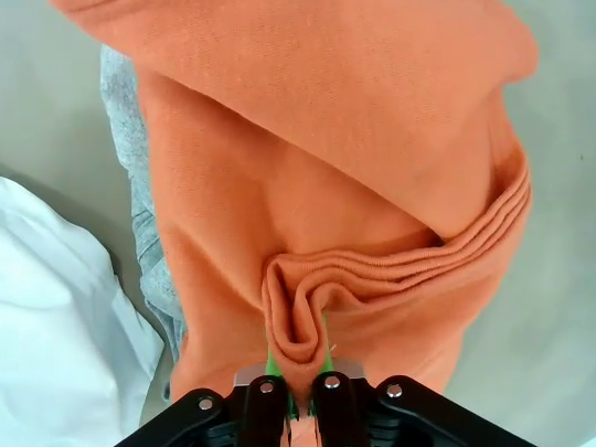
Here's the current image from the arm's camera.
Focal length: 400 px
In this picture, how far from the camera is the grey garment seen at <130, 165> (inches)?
6.0
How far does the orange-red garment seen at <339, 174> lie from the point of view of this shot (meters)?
0.126
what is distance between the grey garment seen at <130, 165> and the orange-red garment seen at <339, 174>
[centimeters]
8.5
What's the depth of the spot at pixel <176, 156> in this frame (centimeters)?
11.8
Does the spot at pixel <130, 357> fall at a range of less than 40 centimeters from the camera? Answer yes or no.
Yes
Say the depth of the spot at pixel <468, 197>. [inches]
5.2
